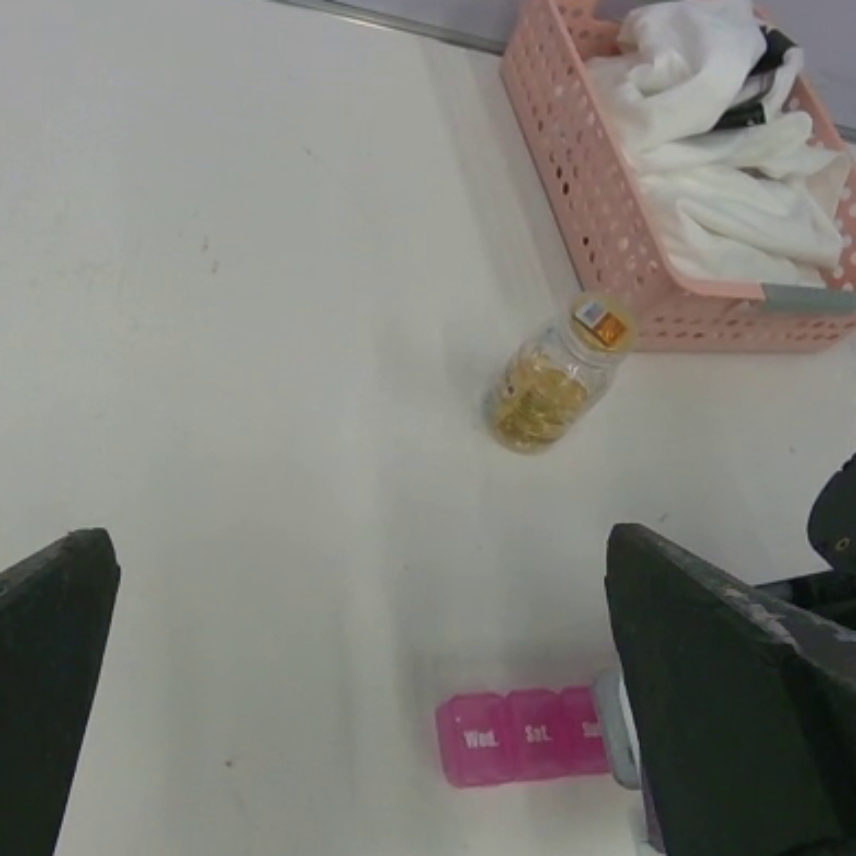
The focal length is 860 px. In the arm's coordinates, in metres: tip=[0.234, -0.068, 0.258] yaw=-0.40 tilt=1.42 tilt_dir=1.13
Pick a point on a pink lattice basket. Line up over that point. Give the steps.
Pink lattice basket: at (686, 314)
Going straight down, the gripper lands at: (188, 775)
Error right in the picture ≈ 0.262 m
Error up in the picture ≈ 0.263 m
Picture right, in the arm's axes = (cos(yaw), sin(yaw)) = (cos(-0.40), sin(-0.40)) = (0.921, -0.389)
Picture up, in the arm's axes = (-sin(yaw), cos(yaw)) = (0.389, 0.921)
Move = error right × picture right + error up × picture up = 0.262 × (0.921, -0.389) + 0.263 × (0.389, 0.921) = (0.344, 0.140) m
Goal = tip + move = (0.234, -0.068) + (0.344, 0.140) = (0.578, 0.072) m
Distance to move = √(0.344² + 0.140²) = 0.371 m
Lined up before the move (within 0.02 m)? 0.371 ≥ 0.02, so no
